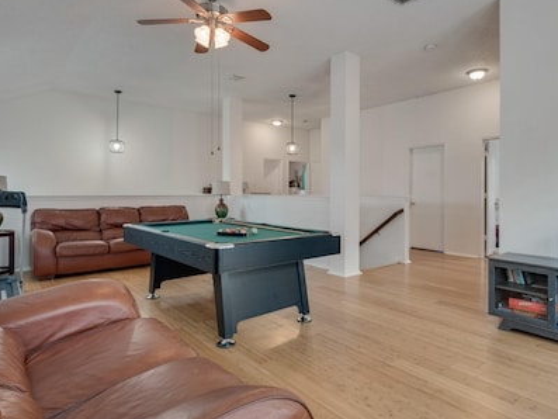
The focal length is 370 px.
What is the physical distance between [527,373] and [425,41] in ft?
11.9

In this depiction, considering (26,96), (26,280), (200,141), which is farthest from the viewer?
(200,141)

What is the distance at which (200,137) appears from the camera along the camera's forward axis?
856 cm

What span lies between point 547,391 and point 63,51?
581 cm

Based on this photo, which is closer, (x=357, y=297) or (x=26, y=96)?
(x=357, y=297)

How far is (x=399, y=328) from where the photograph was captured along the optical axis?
299 cm

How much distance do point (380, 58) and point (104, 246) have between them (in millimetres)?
4477

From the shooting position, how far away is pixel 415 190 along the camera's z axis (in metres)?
6.86

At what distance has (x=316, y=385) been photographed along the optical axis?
7.17 feet

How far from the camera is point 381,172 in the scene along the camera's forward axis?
24.6 feet

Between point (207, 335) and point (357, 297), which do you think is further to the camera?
point (357, 297)

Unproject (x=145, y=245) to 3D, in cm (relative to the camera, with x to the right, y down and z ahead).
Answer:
(-119, 31, 350)

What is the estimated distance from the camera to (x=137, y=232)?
3.68m

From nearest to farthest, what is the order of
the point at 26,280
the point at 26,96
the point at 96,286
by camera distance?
the point at 96,286 < the point at 26,280 < the point at 26,96

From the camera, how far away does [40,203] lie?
18.4 feet

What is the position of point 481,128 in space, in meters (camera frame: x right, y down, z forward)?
(3.31, -1.32, 5.71)

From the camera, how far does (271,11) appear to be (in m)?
3.68

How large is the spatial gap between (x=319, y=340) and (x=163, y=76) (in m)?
4.83

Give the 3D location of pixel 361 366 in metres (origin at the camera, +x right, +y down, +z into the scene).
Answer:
(0.54, 1.00, 2.39)

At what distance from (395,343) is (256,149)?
744 cm

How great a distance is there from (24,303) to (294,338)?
1739 mm

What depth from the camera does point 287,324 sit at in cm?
319

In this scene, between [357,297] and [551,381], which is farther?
[357,297]
